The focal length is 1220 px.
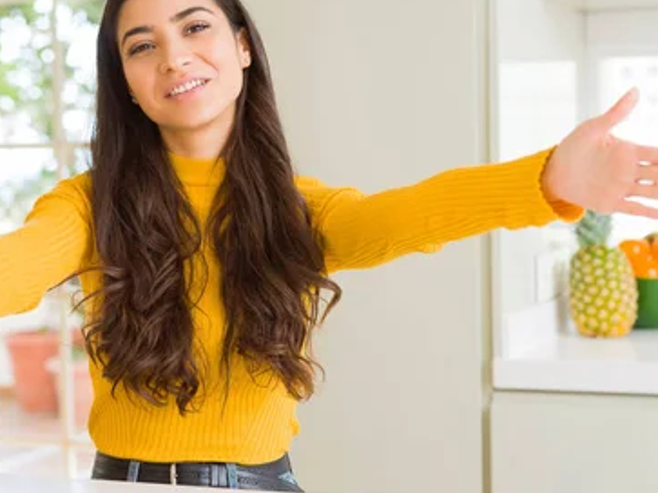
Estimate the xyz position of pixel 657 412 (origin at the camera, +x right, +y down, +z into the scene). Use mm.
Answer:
(553, 279, 2043)

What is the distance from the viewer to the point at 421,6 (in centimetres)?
210

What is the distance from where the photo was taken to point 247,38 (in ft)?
5.07

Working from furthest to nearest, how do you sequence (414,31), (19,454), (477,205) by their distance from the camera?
(19,454), (414,31), (477,205)

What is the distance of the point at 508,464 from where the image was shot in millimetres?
2124

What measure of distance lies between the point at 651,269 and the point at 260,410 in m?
1.34

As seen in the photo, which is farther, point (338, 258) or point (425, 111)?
point (425, 111)

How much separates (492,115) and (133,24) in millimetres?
804

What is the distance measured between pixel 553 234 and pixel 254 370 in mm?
1267

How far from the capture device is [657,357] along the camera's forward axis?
212cm

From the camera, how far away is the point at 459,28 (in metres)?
2.08

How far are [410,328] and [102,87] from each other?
2.68 feet

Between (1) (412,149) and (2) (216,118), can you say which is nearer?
(2) (216,118)

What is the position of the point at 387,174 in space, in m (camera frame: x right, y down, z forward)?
(0.10, -0.13, 2.14)

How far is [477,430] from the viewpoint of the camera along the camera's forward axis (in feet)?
6.93

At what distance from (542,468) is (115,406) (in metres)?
0.93

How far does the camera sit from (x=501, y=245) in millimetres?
2098

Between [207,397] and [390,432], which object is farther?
[390,432]

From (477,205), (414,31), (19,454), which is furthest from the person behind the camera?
(19,454)

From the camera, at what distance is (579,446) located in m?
2.09

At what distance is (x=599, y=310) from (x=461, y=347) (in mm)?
409

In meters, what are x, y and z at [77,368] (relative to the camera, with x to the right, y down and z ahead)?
(-1.42, 0.69, 6.86)

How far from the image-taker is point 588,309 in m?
2.39
